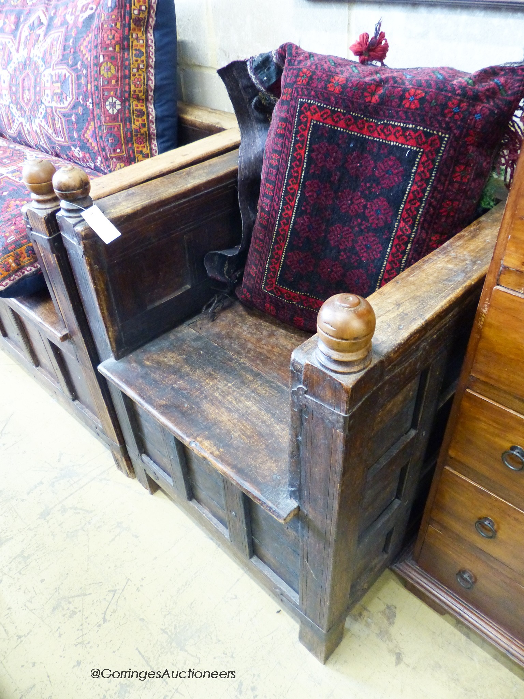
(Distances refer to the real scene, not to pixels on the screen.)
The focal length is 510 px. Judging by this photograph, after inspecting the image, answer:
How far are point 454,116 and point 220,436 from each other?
0.66m

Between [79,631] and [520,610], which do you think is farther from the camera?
[79,631]

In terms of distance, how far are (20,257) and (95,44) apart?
0.58 meters

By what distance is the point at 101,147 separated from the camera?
4.54ft

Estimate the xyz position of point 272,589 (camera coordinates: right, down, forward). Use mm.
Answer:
(23, 512, 1097)

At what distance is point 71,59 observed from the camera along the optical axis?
1373 millimetres

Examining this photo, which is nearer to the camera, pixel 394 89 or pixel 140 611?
pixel 394 89

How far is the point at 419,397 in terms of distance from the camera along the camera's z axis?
2.83ft

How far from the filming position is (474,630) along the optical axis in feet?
3.45

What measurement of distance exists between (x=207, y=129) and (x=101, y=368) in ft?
2.51

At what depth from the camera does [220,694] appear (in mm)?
1039

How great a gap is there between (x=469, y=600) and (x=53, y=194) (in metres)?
1.18

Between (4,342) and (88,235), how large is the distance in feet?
3.42

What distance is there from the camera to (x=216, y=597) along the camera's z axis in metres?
1.20

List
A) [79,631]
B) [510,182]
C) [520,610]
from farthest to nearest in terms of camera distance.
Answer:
[79,631]
[520,610]
[510,182]

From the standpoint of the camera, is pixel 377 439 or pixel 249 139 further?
pixel 249 139

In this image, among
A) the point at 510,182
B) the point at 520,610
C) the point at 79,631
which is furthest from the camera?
the point at 79,631

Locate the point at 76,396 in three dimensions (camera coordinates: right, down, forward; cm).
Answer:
(-56, 14, 154)

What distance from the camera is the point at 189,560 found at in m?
1.27

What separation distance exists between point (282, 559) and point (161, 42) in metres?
1.28

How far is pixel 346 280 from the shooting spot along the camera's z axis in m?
1.00

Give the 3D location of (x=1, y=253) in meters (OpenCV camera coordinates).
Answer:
(-0.63, -0.23, 1.25)

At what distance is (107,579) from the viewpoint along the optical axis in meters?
1.24
